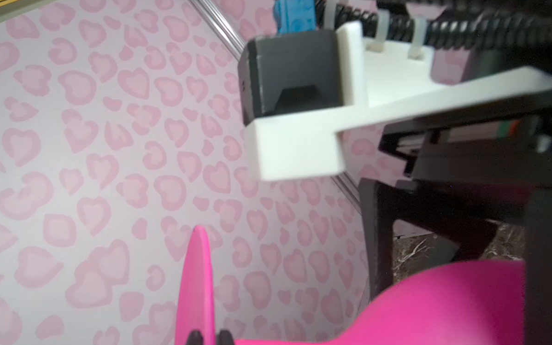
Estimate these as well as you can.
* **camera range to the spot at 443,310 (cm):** 11.5
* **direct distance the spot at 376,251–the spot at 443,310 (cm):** 5.9
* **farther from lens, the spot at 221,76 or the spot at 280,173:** spot at 221,76
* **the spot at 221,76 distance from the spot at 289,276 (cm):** 48.0
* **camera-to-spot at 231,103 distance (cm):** 77.2
